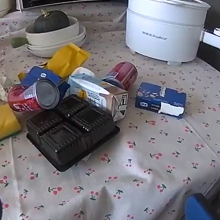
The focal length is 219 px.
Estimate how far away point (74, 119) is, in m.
0.318
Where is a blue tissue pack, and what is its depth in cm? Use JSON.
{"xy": [161, 100], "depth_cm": 36.6}
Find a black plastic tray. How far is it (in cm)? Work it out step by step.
Location: (72, 131)
Opposite edges: (39, 151), (100, 107)
Size in the image = √((100 - 39)² + (151 - 107)²) = 75 px
True size ≈ 11.0 cm
Depth = focal length × true size / size in the image = 219 × 11.0 / 75 = 32.1 cm
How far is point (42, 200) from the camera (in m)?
0.271
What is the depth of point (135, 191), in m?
0.268
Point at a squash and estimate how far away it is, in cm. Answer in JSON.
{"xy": [51, 21], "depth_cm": 50.9}
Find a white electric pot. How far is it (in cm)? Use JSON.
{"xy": [164, 24], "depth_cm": 45.3}
